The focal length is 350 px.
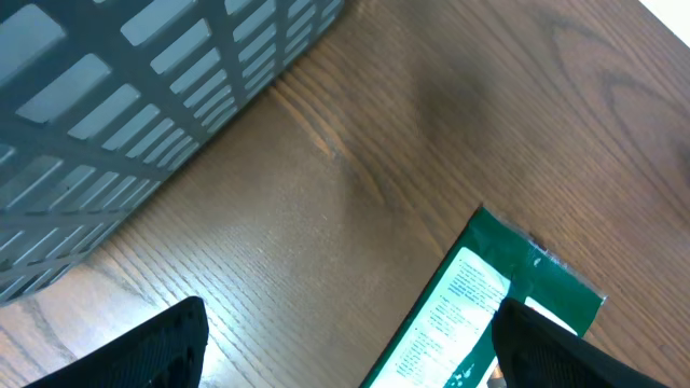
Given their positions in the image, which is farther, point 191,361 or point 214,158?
point 214,158

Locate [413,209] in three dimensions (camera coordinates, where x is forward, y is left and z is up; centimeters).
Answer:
(30.7, -5.7, -1.3)

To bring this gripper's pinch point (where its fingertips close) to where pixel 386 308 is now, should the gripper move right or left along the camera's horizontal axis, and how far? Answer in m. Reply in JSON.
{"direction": "right", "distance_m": 0.033}

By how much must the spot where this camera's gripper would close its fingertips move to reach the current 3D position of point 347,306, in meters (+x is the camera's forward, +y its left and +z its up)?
(0.195, 0.000, -0.059)

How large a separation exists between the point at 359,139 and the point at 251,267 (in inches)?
5.54

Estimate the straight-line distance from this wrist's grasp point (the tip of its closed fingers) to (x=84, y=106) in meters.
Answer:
0.105

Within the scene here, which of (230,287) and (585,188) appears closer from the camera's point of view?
(230,287)

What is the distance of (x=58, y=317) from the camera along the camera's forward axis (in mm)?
260

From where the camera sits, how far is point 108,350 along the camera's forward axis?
64 millimetres

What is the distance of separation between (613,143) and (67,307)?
0.503m

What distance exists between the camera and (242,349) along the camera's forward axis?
27.5 cm

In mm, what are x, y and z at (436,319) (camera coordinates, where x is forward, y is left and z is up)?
(289, -72, -104)

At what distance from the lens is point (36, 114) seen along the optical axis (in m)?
0.098

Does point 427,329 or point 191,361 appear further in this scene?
point 427,329

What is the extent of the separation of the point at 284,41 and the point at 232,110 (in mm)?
59

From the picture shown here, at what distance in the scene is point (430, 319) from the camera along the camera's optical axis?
0.289 m

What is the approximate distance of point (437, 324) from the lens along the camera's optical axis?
28.8 centimetres

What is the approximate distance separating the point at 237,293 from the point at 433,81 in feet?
0.831

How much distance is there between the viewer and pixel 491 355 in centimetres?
28.4

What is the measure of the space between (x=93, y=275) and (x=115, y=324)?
0.042 metres

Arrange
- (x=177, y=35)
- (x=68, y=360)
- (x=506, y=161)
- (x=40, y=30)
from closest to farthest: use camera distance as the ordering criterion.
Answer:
(x=40, y=30) → (x=177, y=35) → (x=68, y=360) → (x=506, y=161)

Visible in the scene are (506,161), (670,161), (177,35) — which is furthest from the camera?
(670,161)

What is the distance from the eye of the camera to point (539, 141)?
333 mm

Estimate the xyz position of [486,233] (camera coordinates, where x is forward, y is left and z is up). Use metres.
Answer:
(0.309, -0.122, -0.034)

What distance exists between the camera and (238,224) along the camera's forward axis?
285 mm

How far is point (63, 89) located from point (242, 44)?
0.086 metres

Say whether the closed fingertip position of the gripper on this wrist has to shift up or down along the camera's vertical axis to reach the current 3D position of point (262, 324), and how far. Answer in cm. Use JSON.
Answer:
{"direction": "down", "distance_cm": 7.1}
